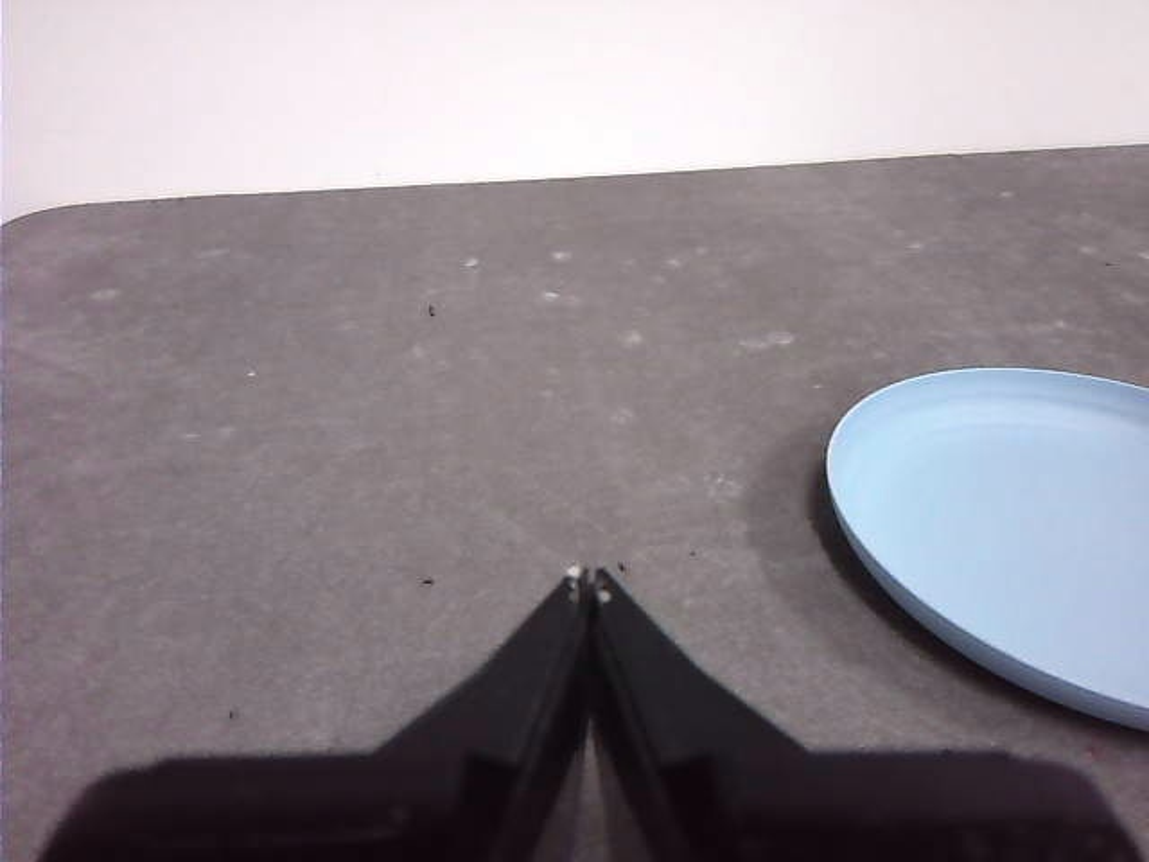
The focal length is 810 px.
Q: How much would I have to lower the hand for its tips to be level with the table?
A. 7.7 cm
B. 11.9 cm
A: B
